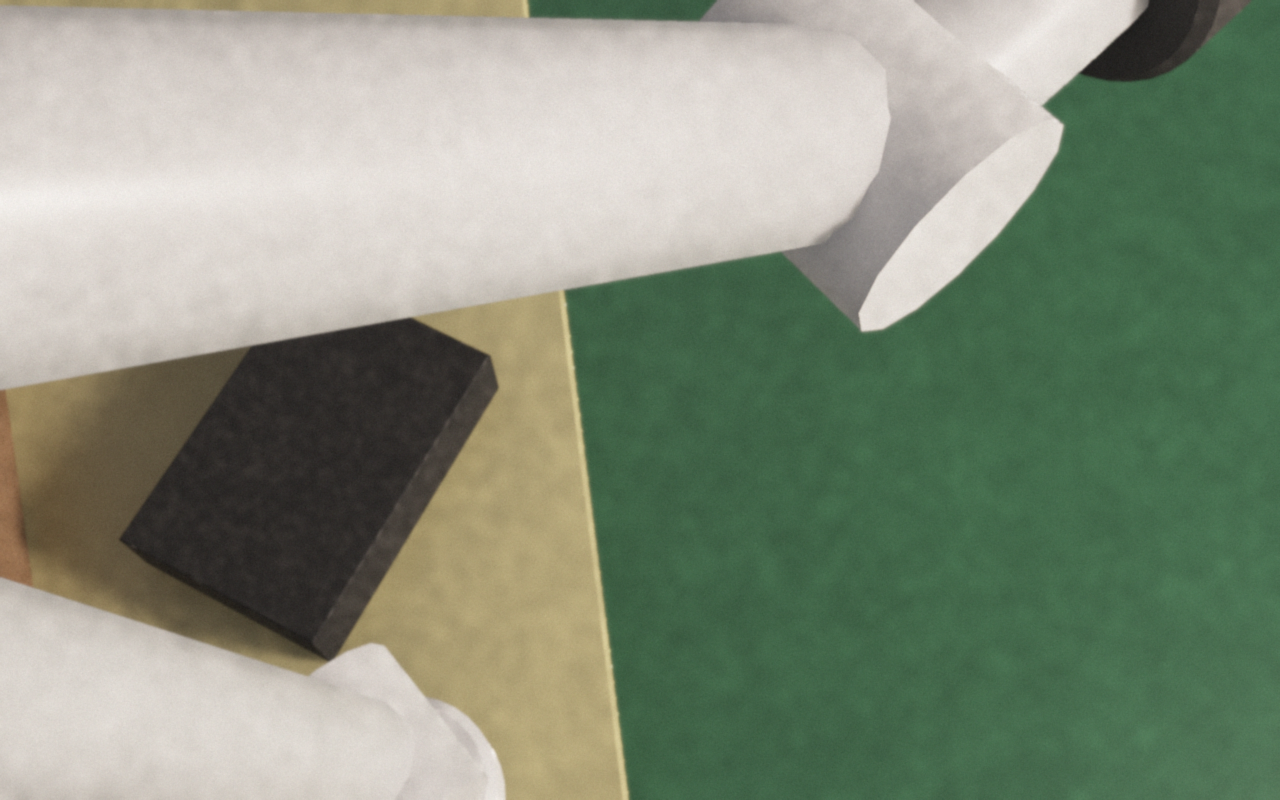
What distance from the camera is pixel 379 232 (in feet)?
0.57

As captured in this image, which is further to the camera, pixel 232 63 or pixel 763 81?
pixel 763 81

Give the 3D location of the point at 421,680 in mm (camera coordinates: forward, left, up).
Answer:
(587, 90, -116)

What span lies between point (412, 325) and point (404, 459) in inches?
2.41

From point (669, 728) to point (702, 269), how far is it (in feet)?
1.42

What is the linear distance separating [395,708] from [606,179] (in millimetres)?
304

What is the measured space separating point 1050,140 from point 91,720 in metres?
0.21

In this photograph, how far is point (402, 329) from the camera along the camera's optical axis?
0.61 m

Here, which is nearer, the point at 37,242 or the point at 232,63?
the point at 37,242

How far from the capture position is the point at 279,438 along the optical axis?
0.59 meters

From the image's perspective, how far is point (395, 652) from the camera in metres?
0.59

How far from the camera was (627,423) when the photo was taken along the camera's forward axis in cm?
129.0

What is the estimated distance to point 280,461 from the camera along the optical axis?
23.07 inches

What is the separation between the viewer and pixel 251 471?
23.01 inches

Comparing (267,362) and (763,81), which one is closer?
(763,81)

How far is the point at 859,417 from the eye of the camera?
4.228ft

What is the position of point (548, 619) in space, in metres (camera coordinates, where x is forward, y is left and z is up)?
(0.596, 0.038, -0.092)
